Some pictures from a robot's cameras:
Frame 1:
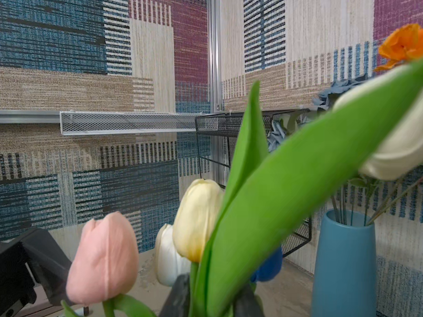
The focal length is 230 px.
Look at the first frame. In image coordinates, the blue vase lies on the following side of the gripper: right.
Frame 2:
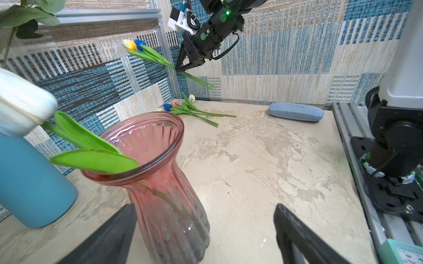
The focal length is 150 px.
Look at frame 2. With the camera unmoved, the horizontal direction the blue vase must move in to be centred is right.
